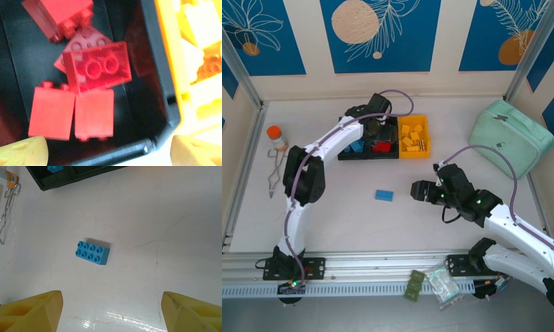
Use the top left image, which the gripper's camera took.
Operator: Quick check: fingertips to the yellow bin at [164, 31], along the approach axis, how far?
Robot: Approx. 5.4 centimetres
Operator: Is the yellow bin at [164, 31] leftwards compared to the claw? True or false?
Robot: False
